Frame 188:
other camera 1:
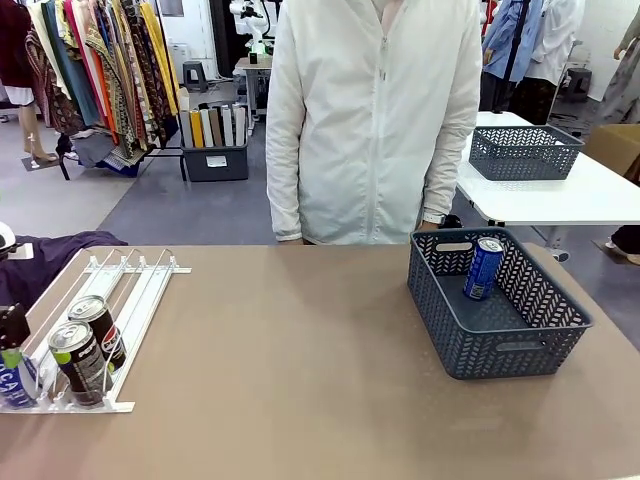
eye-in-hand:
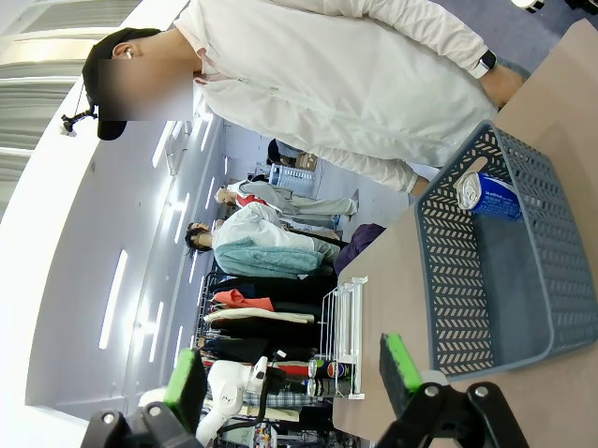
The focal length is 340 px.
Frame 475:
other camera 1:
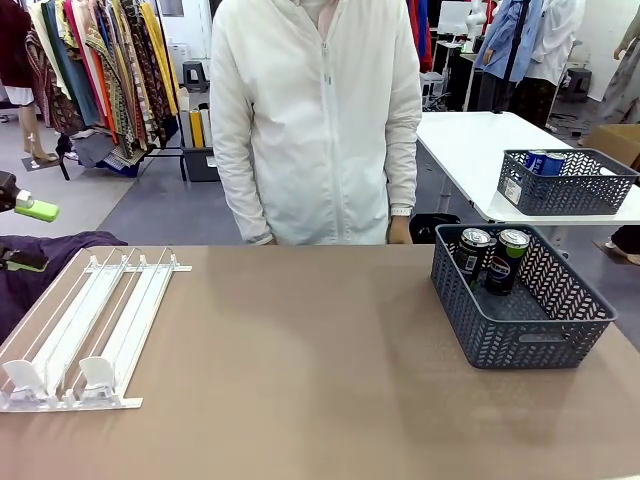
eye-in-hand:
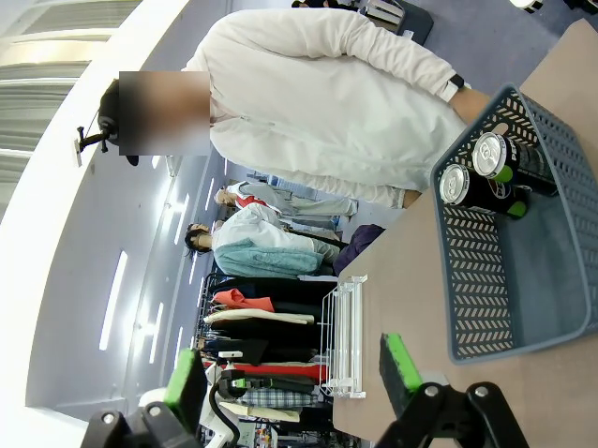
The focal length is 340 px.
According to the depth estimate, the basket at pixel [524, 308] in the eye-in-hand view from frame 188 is forty-one centimetres from the camera.
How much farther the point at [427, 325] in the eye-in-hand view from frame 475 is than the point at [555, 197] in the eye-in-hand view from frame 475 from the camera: twenty-eight centimetres.
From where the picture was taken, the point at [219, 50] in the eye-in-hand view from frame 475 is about sixty-three centimetres away.
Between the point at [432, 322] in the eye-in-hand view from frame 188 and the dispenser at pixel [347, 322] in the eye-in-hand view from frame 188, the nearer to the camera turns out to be the point at [432, 322] in the eye-in-hand view from frame 188.
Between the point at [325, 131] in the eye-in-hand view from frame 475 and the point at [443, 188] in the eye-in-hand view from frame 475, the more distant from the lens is the point at [325, 131] in the eye-in-hand view from frame 475.
